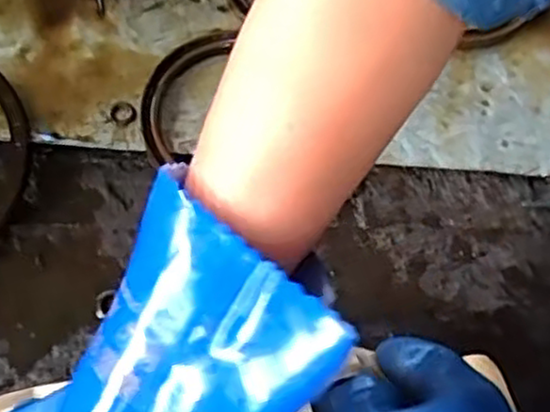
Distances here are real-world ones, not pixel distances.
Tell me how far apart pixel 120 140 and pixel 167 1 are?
14.2 cm

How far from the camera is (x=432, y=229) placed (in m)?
0.582

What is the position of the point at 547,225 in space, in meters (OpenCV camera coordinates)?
(0.213, 0.013, 0.592)

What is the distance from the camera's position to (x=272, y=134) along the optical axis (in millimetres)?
264

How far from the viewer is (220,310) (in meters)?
0.245

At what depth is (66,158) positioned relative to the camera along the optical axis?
1.875ft

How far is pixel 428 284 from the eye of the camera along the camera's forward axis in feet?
1.863

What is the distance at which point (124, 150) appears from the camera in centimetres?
56.9

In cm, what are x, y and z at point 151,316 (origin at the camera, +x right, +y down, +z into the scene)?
(-4.3, 3.7, 24.8)

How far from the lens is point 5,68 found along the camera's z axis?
579mm

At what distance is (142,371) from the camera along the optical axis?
246 millimetres

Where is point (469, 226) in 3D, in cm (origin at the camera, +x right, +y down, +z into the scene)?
(15.1, 1.4, 58.6)

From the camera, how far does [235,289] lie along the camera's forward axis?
24.5 centimetres
